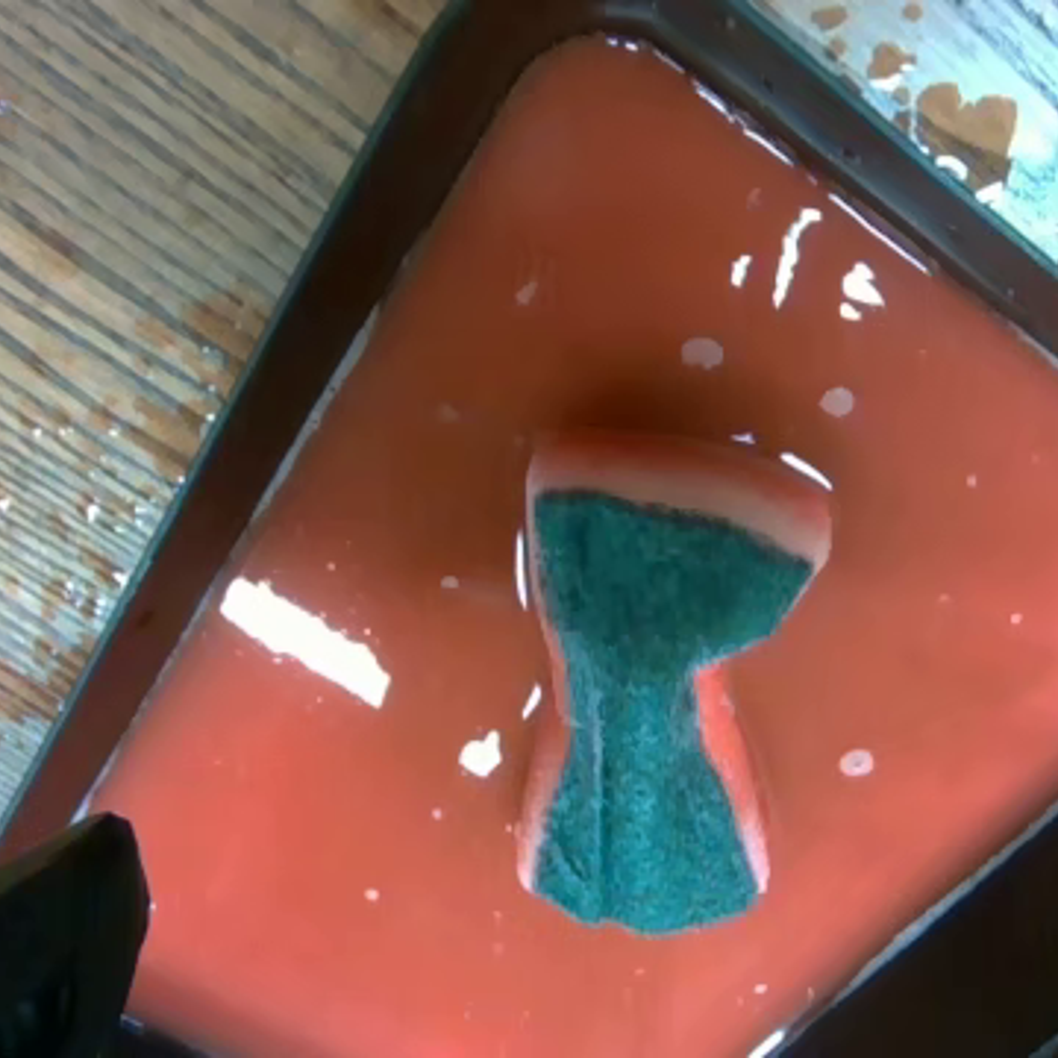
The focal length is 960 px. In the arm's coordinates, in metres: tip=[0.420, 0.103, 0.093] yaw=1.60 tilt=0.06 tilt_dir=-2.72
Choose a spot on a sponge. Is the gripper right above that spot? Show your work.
Sponge: at (680, 530)
Spot straight below the gripper: (613, 578)
Offset right in the image ≈ 0.010 m
Offset up in the image ≈ 0.009 m
Image right, in the arm's axes = (cos(yaw), sin(yaw)) = (cos(1.60), sin(1.60)) = (-0.029, 1.000)
Image up, in the arm's axes = (-sin(yaw), cos(yaw)) = (-1.000, -0.029)
Move = offset right × image right + offset up × image up = 0.010 × (-0.029, 1.000) + 0.009 × (-1.000, -0.029) = (-0.009, 0.010) m
Target = tip + move = (0.420, 0.103) + (-0.009, 0.010) = (0.411, 0.113) m
Distance to move = √((-0.009)² + 0.010²) = 0.013 m
Lined up (within 0.02 m)? 0.013 < 0.02, so yes
